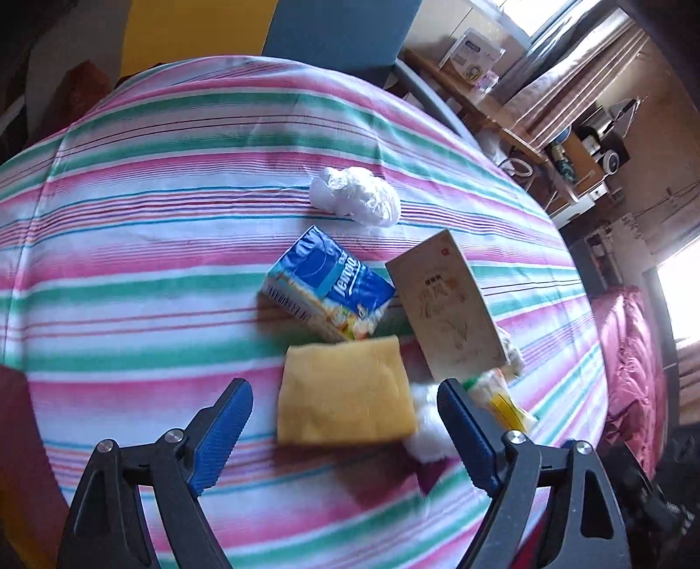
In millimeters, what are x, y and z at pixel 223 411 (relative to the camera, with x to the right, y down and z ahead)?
(-44, 39, 86)

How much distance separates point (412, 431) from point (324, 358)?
0.062 meters

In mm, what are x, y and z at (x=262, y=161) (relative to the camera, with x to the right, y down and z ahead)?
(-72, -126, 203)

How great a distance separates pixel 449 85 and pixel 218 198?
2.769 feet

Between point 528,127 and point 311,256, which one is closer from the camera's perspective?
point 311,256

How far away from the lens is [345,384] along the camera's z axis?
0.450 ft

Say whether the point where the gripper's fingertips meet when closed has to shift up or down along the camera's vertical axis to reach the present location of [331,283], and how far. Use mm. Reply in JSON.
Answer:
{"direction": "up", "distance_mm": 48}

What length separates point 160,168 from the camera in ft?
0.542

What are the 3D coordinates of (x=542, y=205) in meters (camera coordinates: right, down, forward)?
(1.391, -0.700, 1.416)

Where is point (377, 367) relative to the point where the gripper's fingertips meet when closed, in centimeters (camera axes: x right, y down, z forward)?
(1.8, -0.2, 1.1)

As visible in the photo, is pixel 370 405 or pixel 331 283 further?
pixel 331 283

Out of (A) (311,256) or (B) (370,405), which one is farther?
(A) (311,256)

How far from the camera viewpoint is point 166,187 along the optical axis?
16.4 centimetres

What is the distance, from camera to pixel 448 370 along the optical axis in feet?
0.542

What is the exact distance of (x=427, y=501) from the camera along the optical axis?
158mm

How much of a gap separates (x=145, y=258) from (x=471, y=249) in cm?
31.2

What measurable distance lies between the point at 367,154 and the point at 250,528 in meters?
0.327

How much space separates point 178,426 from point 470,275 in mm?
199

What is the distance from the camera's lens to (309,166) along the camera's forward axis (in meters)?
0.221

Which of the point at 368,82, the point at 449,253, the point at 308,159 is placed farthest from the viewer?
the point at 368,82

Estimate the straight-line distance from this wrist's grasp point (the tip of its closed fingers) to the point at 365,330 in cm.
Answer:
4.1

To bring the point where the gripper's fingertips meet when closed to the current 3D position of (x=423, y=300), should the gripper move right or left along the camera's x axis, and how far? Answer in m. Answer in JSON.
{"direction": "right", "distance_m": 0.053}

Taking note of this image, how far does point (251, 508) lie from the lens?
11.8cm

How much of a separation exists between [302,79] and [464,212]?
0.801 feet

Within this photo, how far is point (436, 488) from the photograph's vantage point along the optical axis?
16.5 centimetres

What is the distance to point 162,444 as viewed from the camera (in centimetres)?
6.3

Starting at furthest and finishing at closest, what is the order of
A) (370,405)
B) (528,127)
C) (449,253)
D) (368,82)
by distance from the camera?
(528,127)
(368,82)
(449,253)
(370,405)
